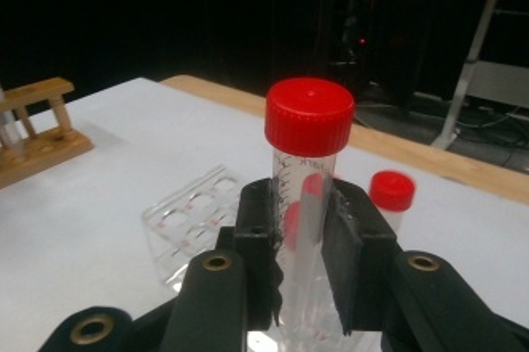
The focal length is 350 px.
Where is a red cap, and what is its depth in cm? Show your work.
Pixel: (308, 117)
Opposite edges: (265, 117), (352, 117)
Size in the image = 352 − 265 = 87 px
Real size ≈ 1.7 cm
Distance from the camera = focal length × real size / size in the image = 350 × 1.7 / 87 = 6.8 cm
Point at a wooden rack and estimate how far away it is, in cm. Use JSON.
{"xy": [3, 152], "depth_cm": 40.8}
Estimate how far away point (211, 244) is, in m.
0.21
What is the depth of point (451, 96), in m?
1.99
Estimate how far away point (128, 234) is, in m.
0.32
